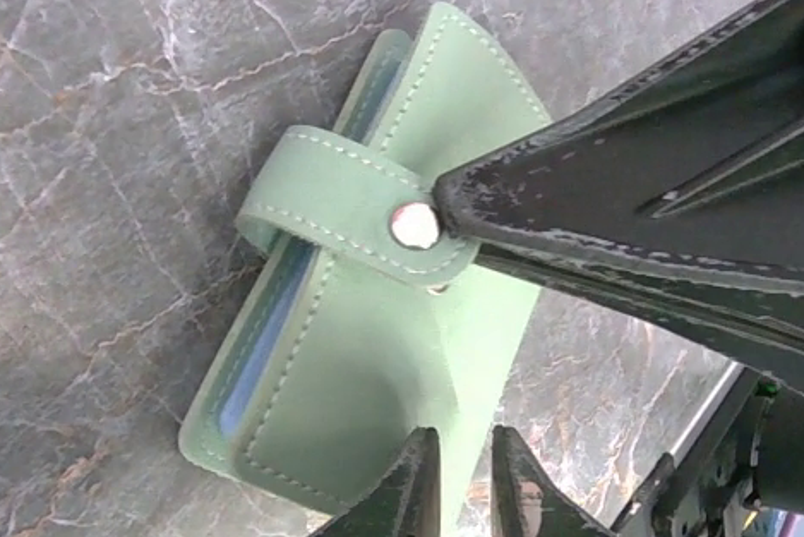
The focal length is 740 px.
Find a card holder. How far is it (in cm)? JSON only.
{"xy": [367, 350], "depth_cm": 14.1}
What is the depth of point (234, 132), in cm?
14.1
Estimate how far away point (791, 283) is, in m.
0.111
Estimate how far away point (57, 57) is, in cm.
11.5
